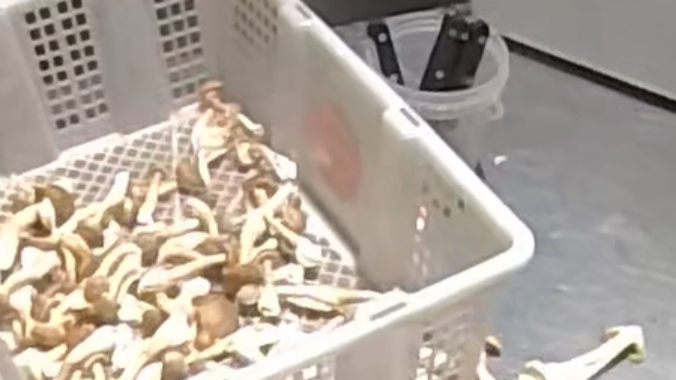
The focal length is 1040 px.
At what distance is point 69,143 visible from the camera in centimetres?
101.8

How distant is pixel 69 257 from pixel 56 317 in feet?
0.249

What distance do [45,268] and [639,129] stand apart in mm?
574

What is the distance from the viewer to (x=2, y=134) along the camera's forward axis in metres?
0.983

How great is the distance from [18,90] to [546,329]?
0.531 metres

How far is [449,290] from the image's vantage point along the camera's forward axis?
0.654 meters

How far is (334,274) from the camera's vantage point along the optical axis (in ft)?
2.905

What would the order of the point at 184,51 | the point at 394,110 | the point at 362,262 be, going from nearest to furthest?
the point at 394,110
the point at 362,262
the point at 184,51

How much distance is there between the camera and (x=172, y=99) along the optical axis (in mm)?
1035

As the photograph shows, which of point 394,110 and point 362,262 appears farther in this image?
point 362,262

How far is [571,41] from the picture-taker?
1113 mm

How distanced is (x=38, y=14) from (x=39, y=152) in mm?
141

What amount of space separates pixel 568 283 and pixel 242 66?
0.378 m

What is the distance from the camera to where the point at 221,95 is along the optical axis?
3.420 feet

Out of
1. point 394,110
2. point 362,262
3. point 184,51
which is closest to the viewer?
point 394,110

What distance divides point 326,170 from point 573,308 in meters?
0.269

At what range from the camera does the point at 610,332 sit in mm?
827

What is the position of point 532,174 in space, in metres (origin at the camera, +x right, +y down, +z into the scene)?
(0.182, -0.013, 0.986)

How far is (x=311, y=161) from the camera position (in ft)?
3.291

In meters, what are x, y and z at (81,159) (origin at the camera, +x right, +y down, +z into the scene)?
(-0.252, -0.030, 1.009)

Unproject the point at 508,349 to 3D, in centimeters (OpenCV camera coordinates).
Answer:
(13.3, 12.5, 81.5)

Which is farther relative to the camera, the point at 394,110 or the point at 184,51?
the point at 184,51
